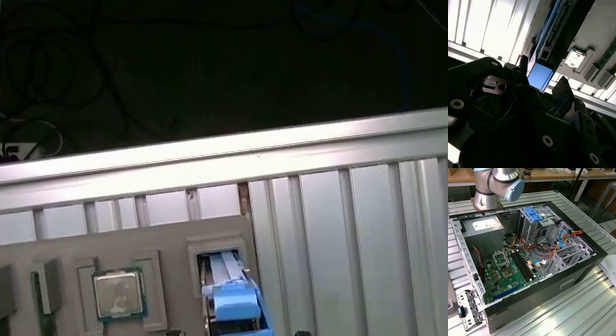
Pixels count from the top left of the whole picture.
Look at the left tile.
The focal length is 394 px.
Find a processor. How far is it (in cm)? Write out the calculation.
Pixel: (118, 294)
Endpoints: (94, 296), (144, 291)
Span in the image = sqrt((144 - 94)**2 + (296 - 291)**2) = 50 px
Real span ~ 3.6 cm
Distance from the camera = focal length * real span / span in the image = 394 * 3.6 / 50 = 28.4 cm
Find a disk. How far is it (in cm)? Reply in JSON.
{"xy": [233, 301], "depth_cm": 14.6}
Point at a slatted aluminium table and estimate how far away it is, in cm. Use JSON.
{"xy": [376, 249], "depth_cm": 30.5}
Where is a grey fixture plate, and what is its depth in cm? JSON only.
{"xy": [164, 239], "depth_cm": 29.3}
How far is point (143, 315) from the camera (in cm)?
28.4
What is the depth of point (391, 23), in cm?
112.7
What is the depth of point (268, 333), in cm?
14.7
